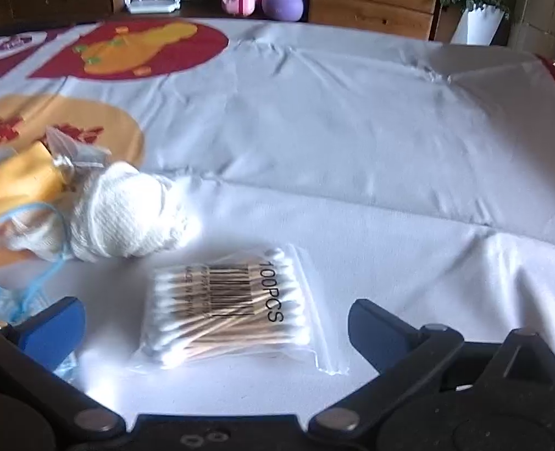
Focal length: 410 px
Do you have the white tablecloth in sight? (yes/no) Yes
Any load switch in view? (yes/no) No
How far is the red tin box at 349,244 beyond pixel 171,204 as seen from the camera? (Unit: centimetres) Red tin box not visible
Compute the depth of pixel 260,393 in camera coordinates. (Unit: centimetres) 17.1
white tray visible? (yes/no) No
